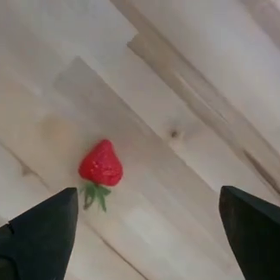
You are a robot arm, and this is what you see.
> Question for the scene: gripper goes 200 mm ahead in its facing direction — is the strawberry at pixel (x=100, y=164) still beyond it? True or false?
False
> Can you confirm the strawberry at pixel (x=100, y=164) lies to the right of the end effector? True or false?
False
